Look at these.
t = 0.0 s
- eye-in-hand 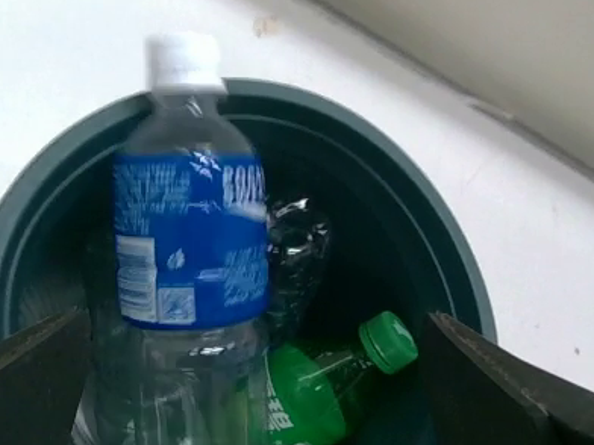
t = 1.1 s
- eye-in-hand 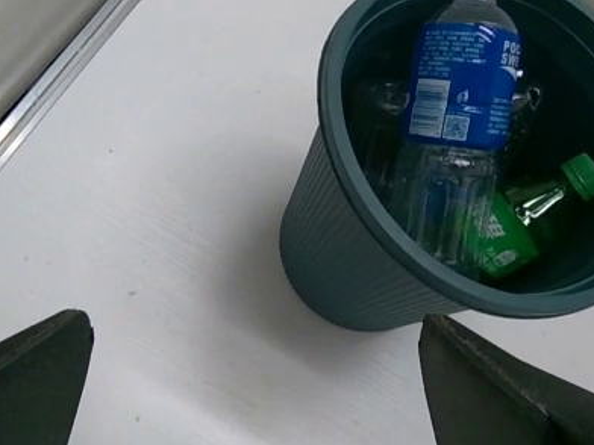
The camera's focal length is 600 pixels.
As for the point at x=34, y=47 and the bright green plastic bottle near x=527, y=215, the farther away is the point at x=34, y=47.
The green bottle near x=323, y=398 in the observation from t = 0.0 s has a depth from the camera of 310 millimeters.
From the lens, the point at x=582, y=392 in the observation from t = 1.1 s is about 91 millimeters away.
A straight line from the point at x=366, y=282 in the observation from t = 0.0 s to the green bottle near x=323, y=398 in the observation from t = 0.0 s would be 69 millimeters long.
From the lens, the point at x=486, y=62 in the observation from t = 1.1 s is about 346 millimeters away.
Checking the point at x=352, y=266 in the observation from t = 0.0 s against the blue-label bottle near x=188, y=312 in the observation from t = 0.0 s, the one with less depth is the blue-label bottle near x=188, y=312 in the observation from t = 0.0 s.
